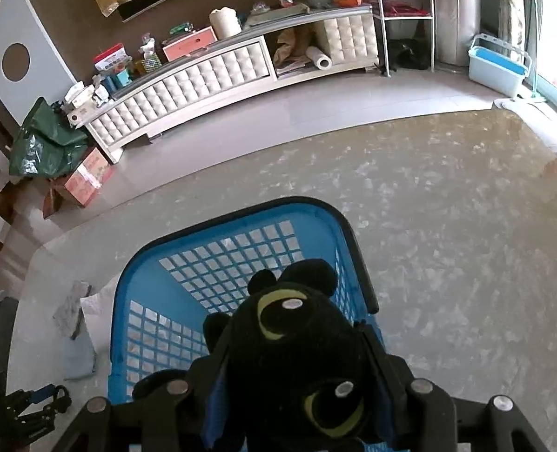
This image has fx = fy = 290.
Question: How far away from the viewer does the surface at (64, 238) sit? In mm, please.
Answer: About 511 mm.

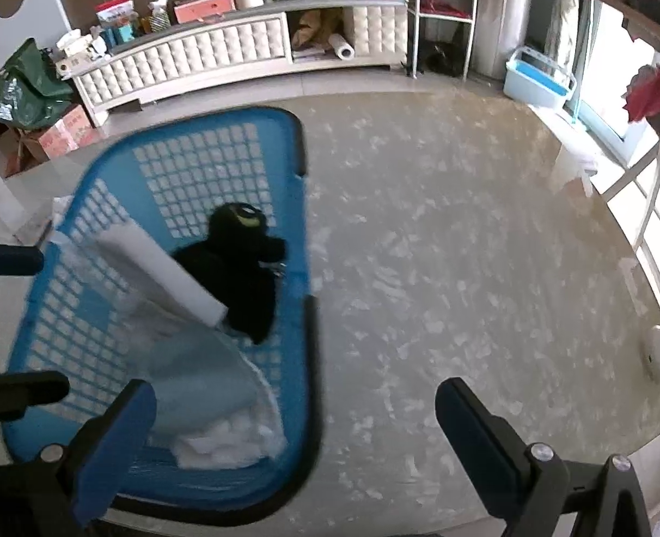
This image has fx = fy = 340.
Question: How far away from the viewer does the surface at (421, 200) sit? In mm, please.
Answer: About 348 mm.

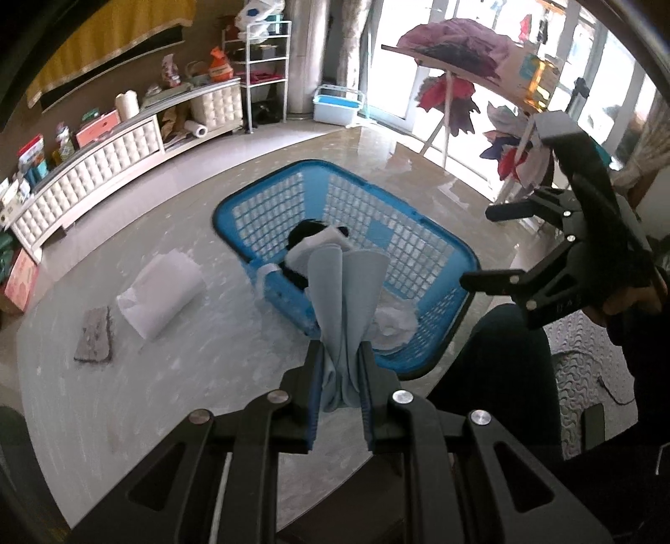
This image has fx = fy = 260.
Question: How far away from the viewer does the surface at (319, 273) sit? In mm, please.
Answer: About 118 mm.

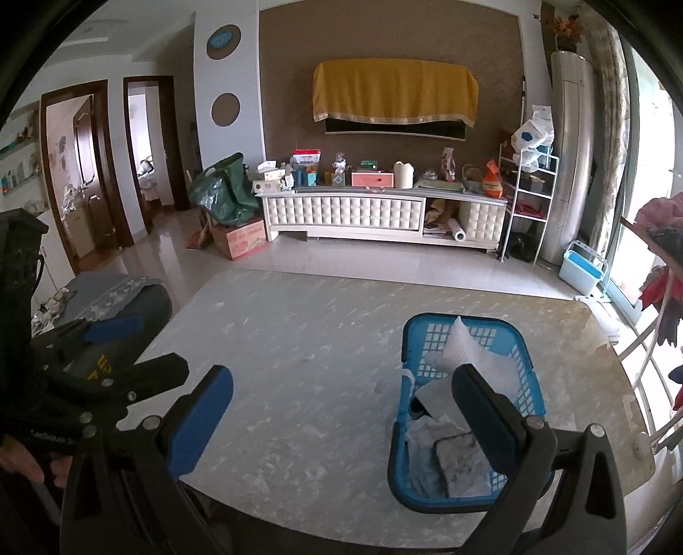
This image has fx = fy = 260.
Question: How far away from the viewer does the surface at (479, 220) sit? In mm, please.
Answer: About 1513 mm.

